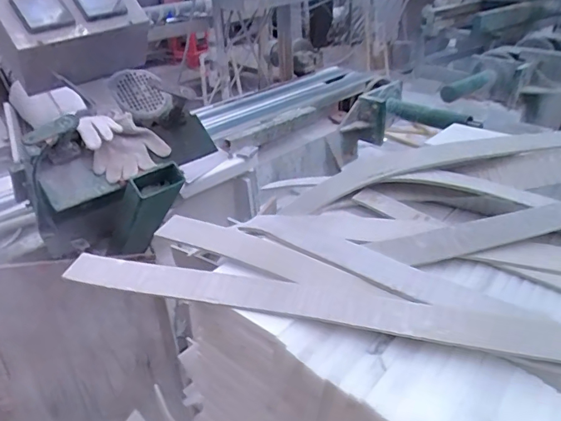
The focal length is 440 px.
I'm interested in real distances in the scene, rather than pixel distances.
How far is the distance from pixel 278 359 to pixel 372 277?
0.112 m

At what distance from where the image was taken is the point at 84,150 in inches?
33.57

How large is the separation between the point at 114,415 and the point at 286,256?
40.39 inches

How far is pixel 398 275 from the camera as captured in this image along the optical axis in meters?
0.398

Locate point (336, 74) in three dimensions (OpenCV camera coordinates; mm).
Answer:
(337, -819, 2665)

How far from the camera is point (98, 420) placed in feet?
3.951

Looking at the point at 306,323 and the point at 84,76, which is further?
the point at 84,76

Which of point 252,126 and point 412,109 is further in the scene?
point 412,109

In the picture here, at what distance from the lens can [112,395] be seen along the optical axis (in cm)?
117.7

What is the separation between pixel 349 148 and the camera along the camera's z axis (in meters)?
2.201

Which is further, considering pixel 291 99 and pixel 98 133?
pixel 291 99

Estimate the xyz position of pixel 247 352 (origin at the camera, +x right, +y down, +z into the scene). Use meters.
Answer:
(-0.029, 0.126, 0.391)

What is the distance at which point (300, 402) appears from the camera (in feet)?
1.186

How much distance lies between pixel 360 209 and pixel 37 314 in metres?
0.977

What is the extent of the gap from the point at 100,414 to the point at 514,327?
3.892 ft

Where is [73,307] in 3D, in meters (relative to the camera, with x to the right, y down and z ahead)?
(-0.515, 0.240, 1.101)

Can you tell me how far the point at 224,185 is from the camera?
1657 millimetres

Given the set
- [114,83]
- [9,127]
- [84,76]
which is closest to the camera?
[84,76]

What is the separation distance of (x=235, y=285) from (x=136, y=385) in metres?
0.920

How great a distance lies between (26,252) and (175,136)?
60.1 cm

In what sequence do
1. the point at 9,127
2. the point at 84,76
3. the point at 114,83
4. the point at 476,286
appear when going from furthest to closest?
the point at 9,127 → the point at 114,83 → the point at 84,76 → the point at 476,286

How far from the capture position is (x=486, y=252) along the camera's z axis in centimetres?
41.9

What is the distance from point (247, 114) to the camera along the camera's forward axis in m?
2.005
